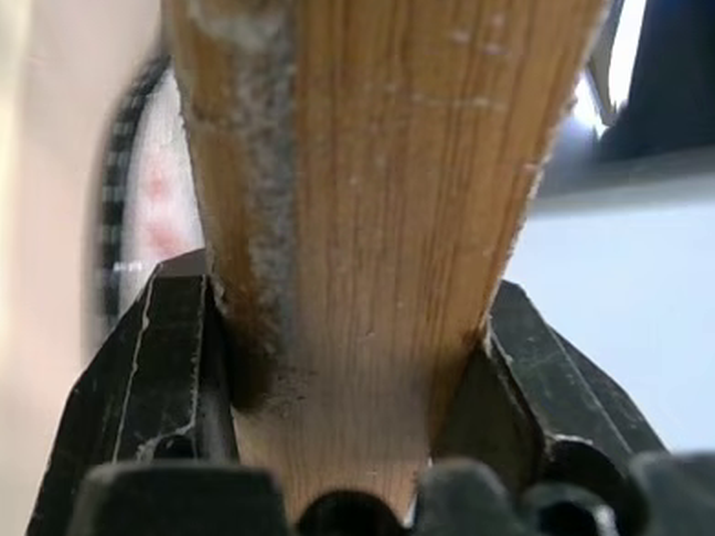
How far away does the surface at column 439, row 482 sit from the point where this was shot? Reply in plain English.
=> The camera depth at the surface at column 439, row 482 is 2.5 in.
I need to know: is the surface at column 648, row 489 over 1.2 in from the camera?
=> Yes
What depth would a depth sensor at the camera report for the surface at column 571, row 379? Reply in plain English.
=> The surface at column 571, row 379 appears at a camera distance of 2.9 in.
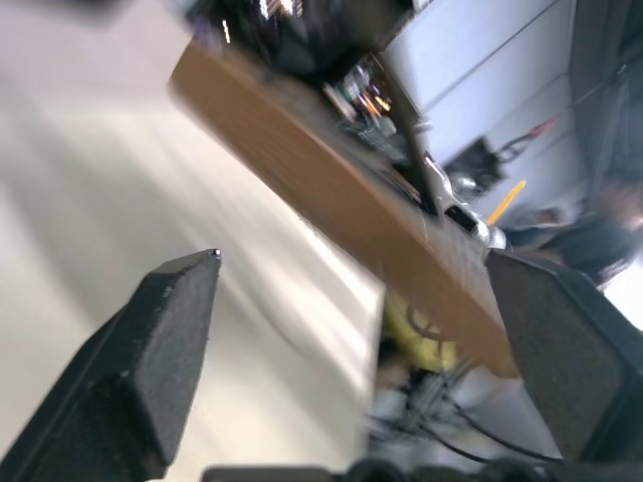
How far away does the surface at column 446, row 197 sit from the point where this was shot? Reply in plain English.
=> The camera depth at the surface at column 446, row 197 is 11.0 in.
I need to know: is the surface at column 119, row 412 over 3.6 in from the camera?
=> No
What depth would a depth sensor at the camera report for the surface at column 364, row 291? Reply in plain English.
=> The surface at column 364, row 291 appears at a camera distance of 22.7 in.
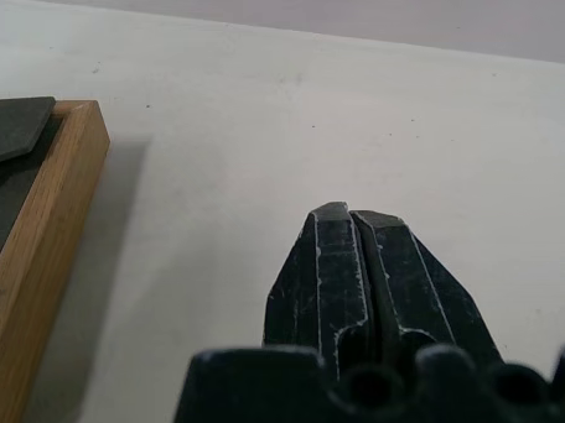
How far away does the surface at column 451, row 175 sit from the point where this was shot? Reply in plain English.
=> The camera depth at the surface at column 451, row 175 is 7.2 in.
I need to know: is the surface at column 363, row 162 over 3 in from the camera?
=> Yes
What depth would a depth sensor at the camera report for the surface at column 40, row 308? Reply in plain English.
=> The surface at column 40, row 308 appears at a camera distance of 5.2 in.
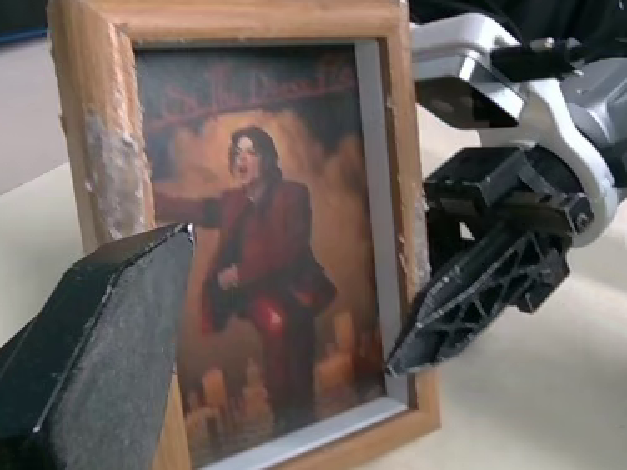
How far away does the surface at column 280, row 85 sit from the point where this was shot? Reply in plain English.
=> The camera depth at the surface at column 280, row 85 is 8.4 in.
I need to know: is the surface at column 574, row 132 over 20 in from the camera?
=> No
What depth would a depth sensor at the camera report for the surface at column 77, row 342? Reply in plain English.
=> The surface at column 77, row 342 appears at a camera distance of 2.7 in.
